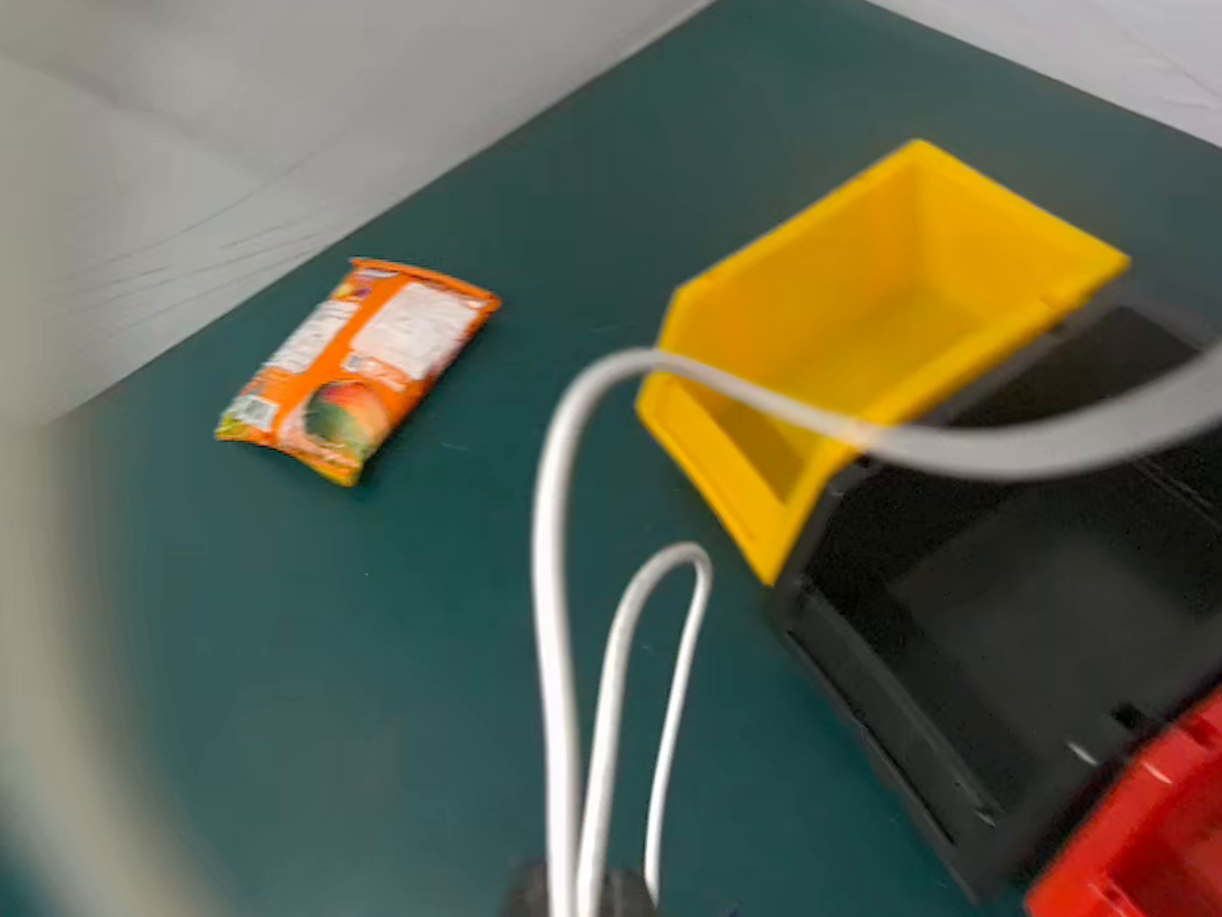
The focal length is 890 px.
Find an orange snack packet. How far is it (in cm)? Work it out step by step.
Pixel: (361, 365)
Opposite edges: (285, 454), (432, 271)
Apparent size = sqrt((432 - 285)^2 + (454 - 271)^2) = 235 px
Real size: about 15.4 cm
Distance from the camera = focal length * real size / apparent size = 890 * 15.4 / 235 = 58.3 cm
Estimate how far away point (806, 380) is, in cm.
45.7
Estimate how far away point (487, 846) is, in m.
0.37
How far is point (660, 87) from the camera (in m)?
0.73
